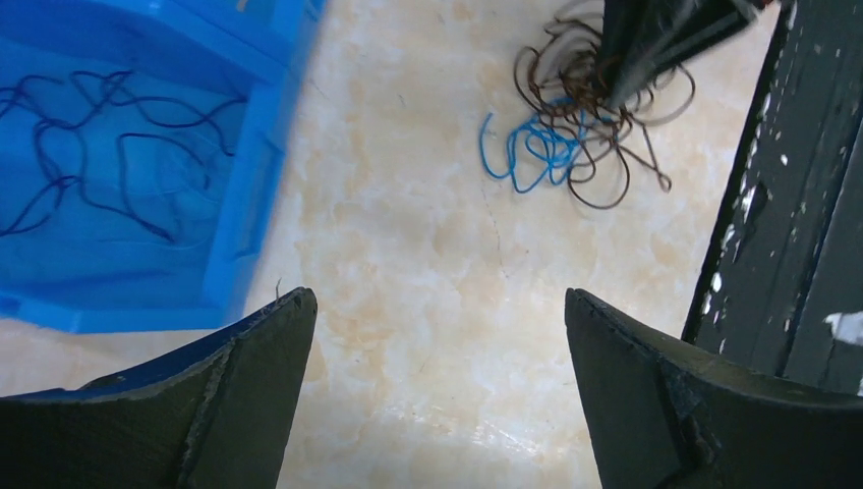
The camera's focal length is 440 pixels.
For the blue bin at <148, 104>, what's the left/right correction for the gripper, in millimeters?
197 millimeters to the left
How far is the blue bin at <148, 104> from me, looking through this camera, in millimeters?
294 millimeters
